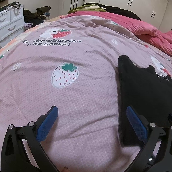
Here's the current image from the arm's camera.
### Which sits further from the lens, pixel x=123, y=125 or the pink strawberry-print bedspread near x=51, y=92?
A) pixel x=123, y=125
B) the pink strawberry-print bedspread near x=51, y=92
B

### From the viewpoint of this shot, is pixel x=147, y=91 under 10 inches away?
A) No
B) Yes
B

### Please determine whether pixel x=82, y=75 is closer to the camera than pixel x=91, y=93.
A) No
B) Yes
A

